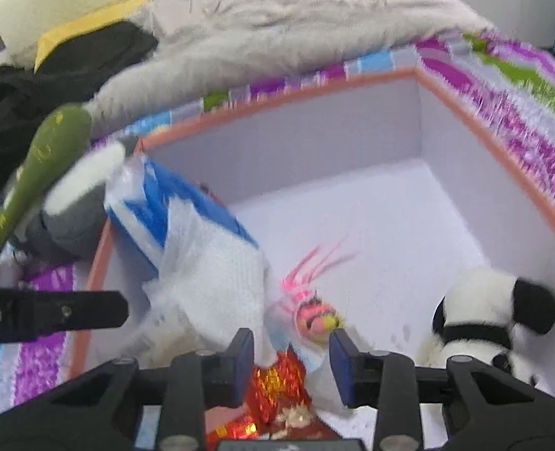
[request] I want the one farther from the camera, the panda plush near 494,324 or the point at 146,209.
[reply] The point at 146,209.
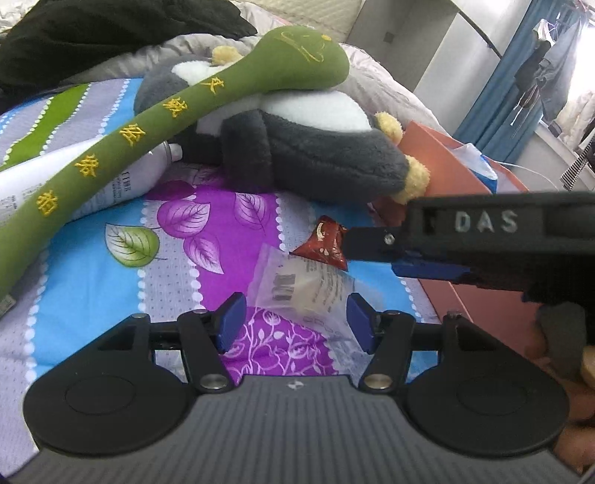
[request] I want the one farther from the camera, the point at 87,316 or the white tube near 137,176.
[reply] The white tube near 137,176.
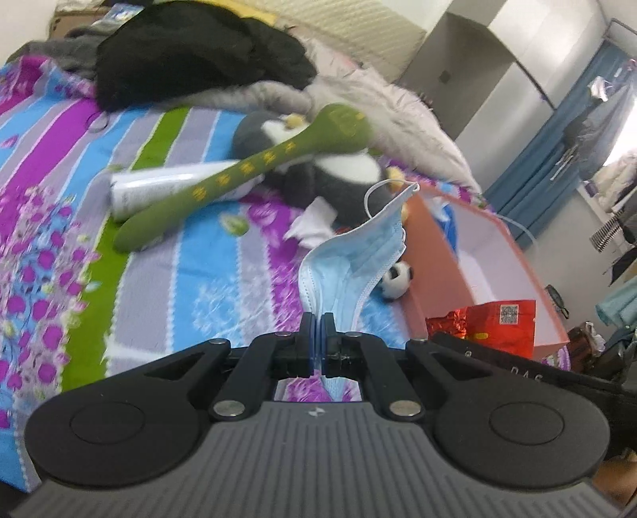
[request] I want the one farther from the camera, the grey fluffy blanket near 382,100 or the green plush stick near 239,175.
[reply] The grey fluffy blanket.
